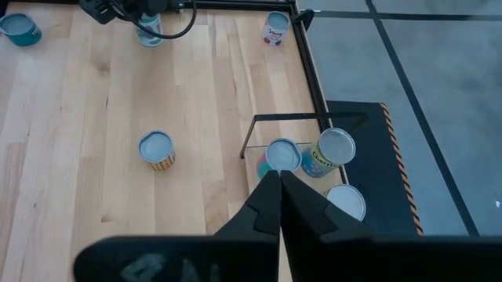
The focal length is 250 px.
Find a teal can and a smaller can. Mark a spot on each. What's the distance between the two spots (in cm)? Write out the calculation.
Teal can: pixel (20, 28), depth ~ 55.6 cm
Smaller can: pixel (155, 147), depth ~ 48.4 cm
Offset across the image ~ 42.0 cm
Depth offset = 55.6 - 48.4 = 7.2 cm
Straight-line distance = sqrt(offset across the image**2 + depth offset**2) = sqrt(42.0**2 + 7.2**2) = 42.6 cm
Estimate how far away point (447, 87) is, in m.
1.966
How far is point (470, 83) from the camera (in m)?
2.025
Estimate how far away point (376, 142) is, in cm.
162.6
